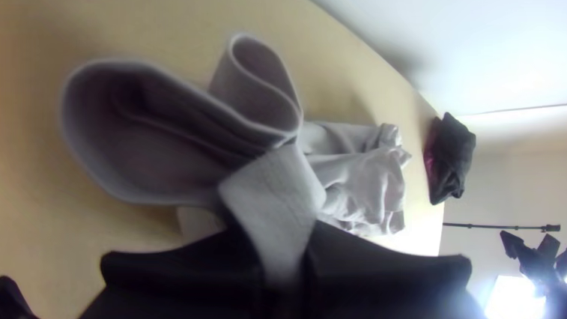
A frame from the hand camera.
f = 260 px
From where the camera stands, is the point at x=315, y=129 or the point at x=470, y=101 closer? Pretty sure it's the point at x=315, y=129.
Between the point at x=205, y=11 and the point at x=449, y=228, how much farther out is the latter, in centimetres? Depth difference is 131.0 cm.
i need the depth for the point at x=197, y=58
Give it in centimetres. That's 27.0 cm.
